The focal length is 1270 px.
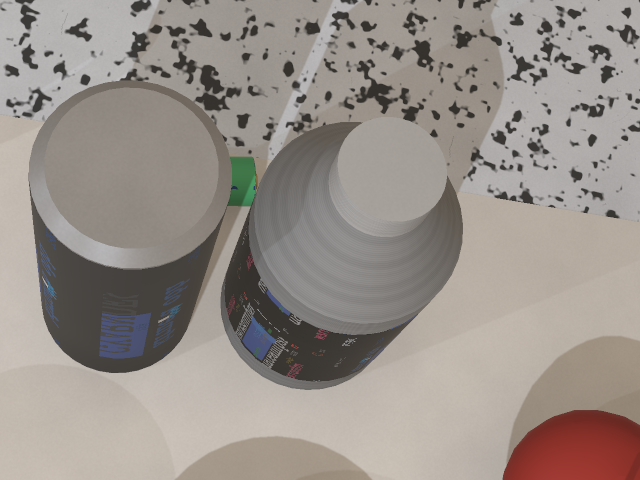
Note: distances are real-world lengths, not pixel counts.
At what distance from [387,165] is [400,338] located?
143mm

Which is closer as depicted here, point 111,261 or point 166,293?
point 111,261

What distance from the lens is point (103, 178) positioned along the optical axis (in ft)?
1.07

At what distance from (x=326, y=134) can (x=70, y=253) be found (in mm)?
89

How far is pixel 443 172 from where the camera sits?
0.34 m

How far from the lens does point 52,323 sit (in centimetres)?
42.1

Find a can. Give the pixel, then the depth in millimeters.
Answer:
(125,220), 325 millimeters

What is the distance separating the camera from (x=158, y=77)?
0.49m

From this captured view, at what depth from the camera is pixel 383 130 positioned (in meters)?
0.34

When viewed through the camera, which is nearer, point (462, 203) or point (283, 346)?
point (283, 346)

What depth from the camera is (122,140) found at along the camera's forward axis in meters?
0.33

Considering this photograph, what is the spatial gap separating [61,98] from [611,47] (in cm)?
22.5

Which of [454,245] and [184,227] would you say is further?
[454,245]

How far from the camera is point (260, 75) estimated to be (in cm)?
49.4

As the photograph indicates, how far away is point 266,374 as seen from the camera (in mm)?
451

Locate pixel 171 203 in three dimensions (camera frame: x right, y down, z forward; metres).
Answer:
(-0.038, -0.009, 0.329)

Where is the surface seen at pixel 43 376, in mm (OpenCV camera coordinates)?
(-96, 48, 443)

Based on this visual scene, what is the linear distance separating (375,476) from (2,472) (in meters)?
0.13
